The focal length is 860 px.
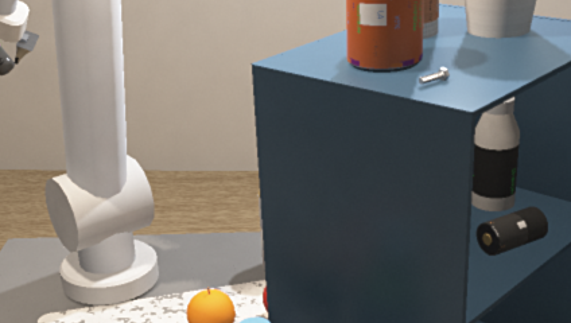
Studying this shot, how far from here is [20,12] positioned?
127.1 centimetres

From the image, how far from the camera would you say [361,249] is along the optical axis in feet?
2.544

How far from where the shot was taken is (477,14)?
83.0cm

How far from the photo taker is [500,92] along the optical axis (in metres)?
0.689

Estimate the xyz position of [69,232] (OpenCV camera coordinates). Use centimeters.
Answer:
(-28.6, 9.3, 111.8)

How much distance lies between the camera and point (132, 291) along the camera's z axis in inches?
45.21

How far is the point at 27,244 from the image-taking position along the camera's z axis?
1322mm

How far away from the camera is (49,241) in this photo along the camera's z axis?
1327mm

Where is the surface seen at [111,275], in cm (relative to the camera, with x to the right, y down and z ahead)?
(-23.7, 15.5, 115.1)

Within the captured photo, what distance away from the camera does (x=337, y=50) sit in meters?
0.823

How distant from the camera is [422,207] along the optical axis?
71.2 cm
